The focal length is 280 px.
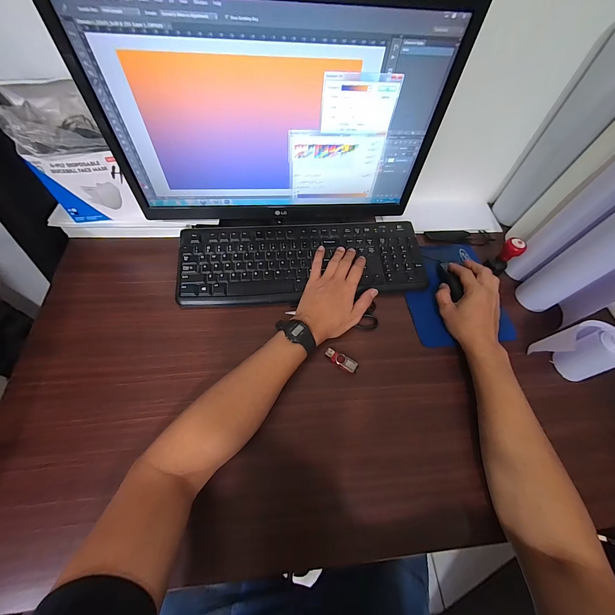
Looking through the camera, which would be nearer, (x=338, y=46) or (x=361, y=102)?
(x=338, y=46)

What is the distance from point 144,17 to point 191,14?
4.5 cm

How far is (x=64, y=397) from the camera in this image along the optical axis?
382 millimetres

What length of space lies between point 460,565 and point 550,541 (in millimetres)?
874

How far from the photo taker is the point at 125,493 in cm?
26.2

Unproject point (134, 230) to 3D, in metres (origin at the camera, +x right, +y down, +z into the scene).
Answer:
(-0.318, -0.142, 0.511)

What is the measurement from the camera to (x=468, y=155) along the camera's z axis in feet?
2.030

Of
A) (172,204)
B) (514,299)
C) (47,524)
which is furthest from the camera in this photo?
(514,299)

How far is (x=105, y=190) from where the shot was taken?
17.34 inches

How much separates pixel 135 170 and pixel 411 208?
2.040ft

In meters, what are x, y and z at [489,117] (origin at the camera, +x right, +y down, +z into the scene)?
(0.372, -0.387, 0.568)

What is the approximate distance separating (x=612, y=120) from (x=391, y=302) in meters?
0.413

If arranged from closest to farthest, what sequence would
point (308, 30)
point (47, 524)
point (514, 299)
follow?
1. point (308, 30)
2. point (47, 524)
3. point (514, 299)

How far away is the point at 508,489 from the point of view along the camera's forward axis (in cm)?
33.6

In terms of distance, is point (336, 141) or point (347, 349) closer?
point (336, 141)

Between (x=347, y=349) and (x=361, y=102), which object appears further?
(x=347, y=349)

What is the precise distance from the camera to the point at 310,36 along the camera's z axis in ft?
0.966

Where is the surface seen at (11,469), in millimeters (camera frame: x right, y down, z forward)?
(-358, 197, 337)

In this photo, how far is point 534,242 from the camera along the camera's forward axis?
1.688 feet

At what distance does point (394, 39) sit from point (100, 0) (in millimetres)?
289

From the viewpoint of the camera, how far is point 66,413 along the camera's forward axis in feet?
1.240

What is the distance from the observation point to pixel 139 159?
37.8cm

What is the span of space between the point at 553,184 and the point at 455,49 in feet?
1.136
